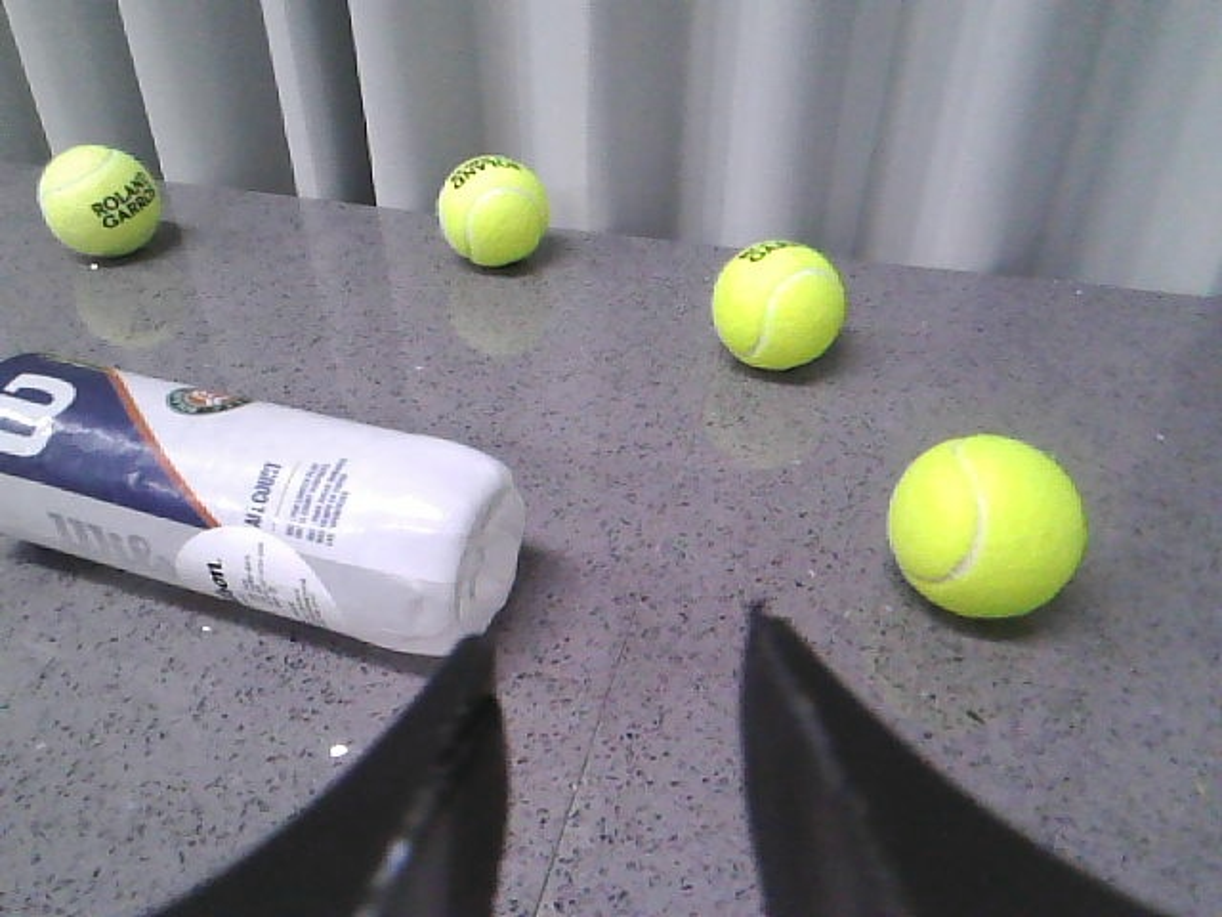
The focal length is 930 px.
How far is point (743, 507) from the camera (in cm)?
40.2
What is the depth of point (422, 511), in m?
0.290
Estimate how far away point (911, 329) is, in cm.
53.6
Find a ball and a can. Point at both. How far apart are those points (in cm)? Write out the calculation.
Ball: pixel (988, 526), depth: about 32.0 cm
Can: pixel (270, 505), depth: about 29.3 cm
Offset across the image: about 23.4 cm
Depth offset = 32.0 - 29.3 = 2.7 cm
Total distance = sqrt(offset across the image^2 + depth offset^2) = sqrt(23.4^2 + 2.7^2) = 23.6 cm
